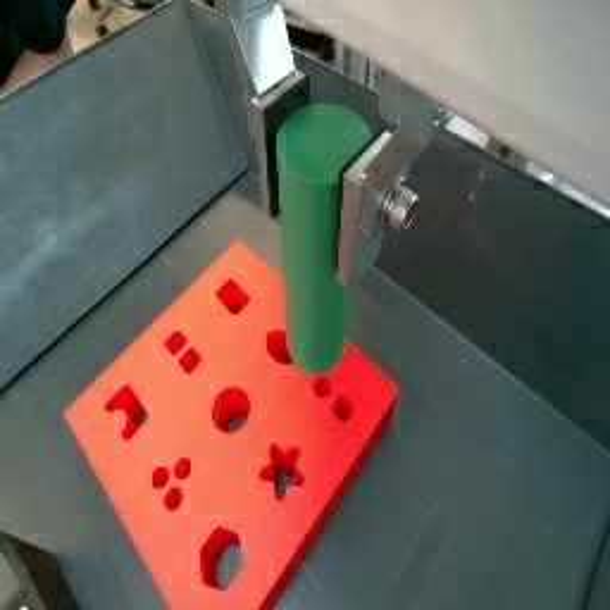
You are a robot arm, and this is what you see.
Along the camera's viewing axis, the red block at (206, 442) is 33.4 cm out.
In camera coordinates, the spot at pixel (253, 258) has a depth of 43.3 cm.
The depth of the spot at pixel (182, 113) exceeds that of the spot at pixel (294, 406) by 19.5 cm.
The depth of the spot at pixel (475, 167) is 33.4 cm.
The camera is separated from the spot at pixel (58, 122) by 46.5 cm.
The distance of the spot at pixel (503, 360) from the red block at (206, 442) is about 31.6 cm.
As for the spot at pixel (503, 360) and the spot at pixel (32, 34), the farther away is the spot at pixel (32, 34).
